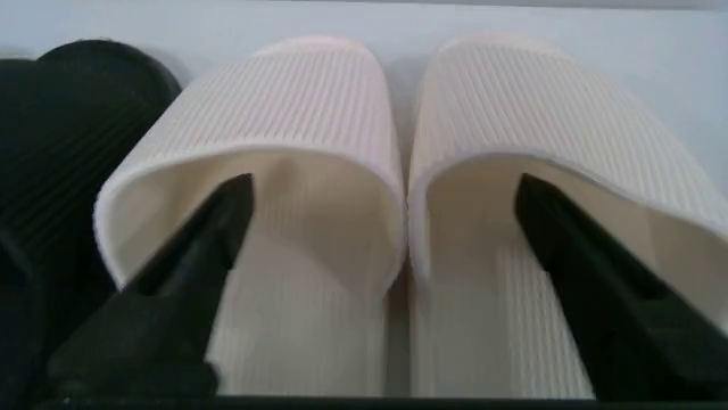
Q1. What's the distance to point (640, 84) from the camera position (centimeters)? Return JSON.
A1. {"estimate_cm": 21}

